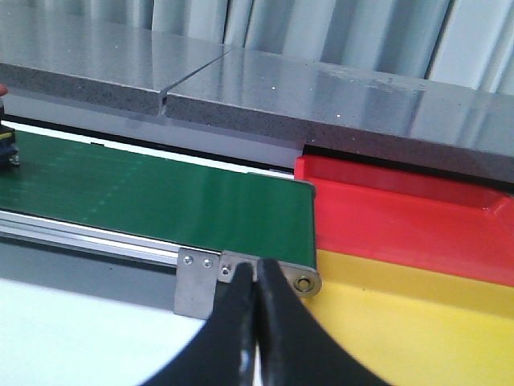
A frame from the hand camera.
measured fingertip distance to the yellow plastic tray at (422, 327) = 30.5cm
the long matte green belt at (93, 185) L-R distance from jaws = 15.5cm to the left
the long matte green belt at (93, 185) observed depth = 37.2cm
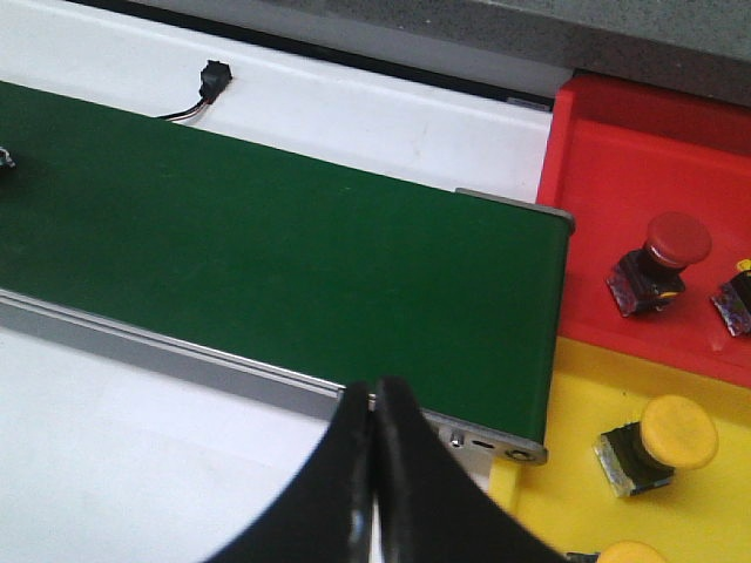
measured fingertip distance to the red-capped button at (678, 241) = 30.1cm
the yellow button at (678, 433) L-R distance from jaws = 14.9cm to the right
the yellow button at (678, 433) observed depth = 29.0cm
